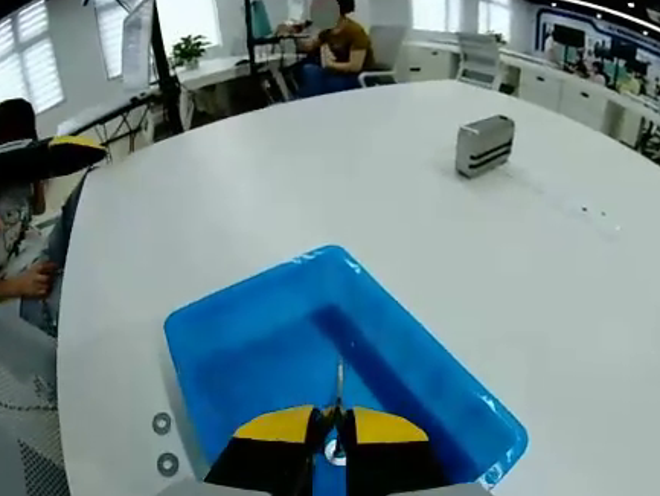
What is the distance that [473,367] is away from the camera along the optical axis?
189 millimetres

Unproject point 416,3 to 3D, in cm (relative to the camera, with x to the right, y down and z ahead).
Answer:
(131.8, -370.0, 372.0)

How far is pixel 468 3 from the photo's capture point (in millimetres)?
4013

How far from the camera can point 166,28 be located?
2.74 meters

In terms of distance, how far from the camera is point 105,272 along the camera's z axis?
0.925 ft

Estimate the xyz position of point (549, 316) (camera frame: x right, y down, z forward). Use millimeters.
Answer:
(176, 55, 211)

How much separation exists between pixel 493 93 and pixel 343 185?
758 mm

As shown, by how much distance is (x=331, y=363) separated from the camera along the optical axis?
0.20 m

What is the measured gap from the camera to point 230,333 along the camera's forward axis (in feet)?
0.64

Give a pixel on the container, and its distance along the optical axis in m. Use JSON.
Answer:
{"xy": [279, 334], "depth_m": 0.214}

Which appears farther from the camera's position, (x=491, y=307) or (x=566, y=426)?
(x=491, y=307)

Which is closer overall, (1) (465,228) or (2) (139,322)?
(2) (139,322)

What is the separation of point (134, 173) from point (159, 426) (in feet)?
1.54

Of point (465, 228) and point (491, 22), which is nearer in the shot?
point (465, 228)

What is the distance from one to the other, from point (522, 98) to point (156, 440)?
111.72 inches

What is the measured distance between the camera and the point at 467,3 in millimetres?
3999

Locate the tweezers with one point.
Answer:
(337, 396)

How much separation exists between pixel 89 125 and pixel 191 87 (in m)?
1.43

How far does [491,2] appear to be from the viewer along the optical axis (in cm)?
412.4
